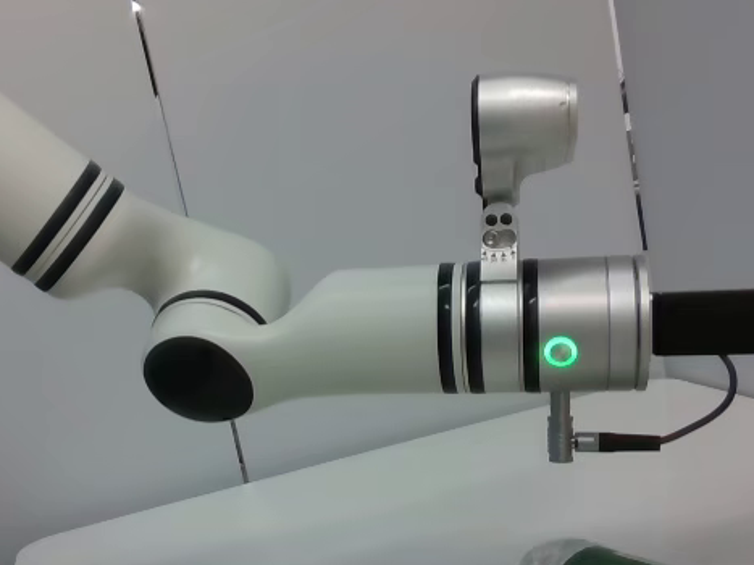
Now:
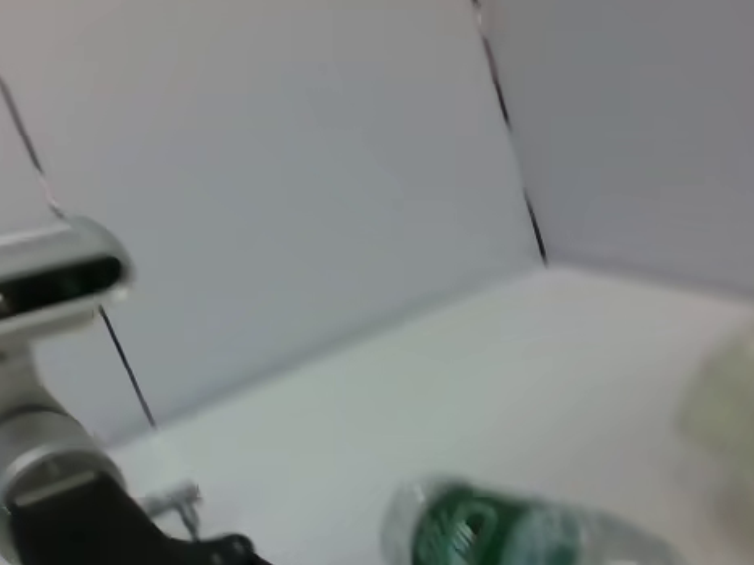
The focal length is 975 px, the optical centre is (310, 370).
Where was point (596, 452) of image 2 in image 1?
[732, 559]
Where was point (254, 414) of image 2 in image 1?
[352, 480]
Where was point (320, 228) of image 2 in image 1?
hidden
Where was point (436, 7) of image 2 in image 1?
[592, 115]
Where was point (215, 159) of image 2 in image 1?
[353, 225]
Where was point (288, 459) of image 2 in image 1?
[388, 525]
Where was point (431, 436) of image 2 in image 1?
[546, 523]
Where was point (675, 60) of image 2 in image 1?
out of view
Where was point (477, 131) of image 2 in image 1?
[614, 240]
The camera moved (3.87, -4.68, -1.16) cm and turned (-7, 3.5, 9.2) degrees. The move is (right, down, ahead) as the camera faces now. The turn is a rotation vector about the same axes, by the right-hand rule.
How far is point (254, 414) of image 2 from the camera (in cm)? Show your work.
In image 1: (352, 480)
Lens distortion: small
Without the rotation = (352, 480) rotated by (7, -3.5, -9.2) degrees = (300, 358)
Shift in y = 358 - 414 = -56 px
Pixels from centre = 358 - 370 = -12 px
Depth = (focal length · move down - pixels from centre · move ahead) / shift = (975 · (-4.68) - (-12) · (-1.16)) / (-56) = (-4563 - 13.92) / (-56) = -4576.92 / (-56) = 81.7 cm
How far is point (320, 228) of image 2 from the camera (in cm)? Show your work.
In image 1: hidden, so can't triangulate
Depth by eye ≈ 87.3 cm
